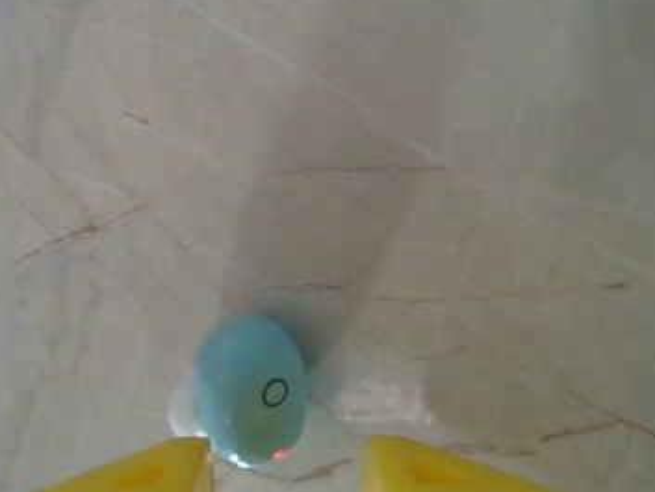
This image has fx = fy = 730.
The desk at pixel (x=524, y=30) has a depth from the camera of 3 in.
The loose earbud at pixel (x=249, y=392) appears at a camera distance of 4 in.
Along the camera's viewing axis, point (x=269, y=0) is 4 in out.
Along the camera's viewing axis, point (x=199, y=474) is 3 in out.
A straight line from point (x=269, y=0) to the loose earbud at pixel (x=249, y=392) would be 2 in long.
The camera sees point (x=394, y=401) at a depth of 4 in.
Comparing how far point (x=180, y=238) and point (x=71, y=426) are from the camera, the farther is point (x=71, y=426).
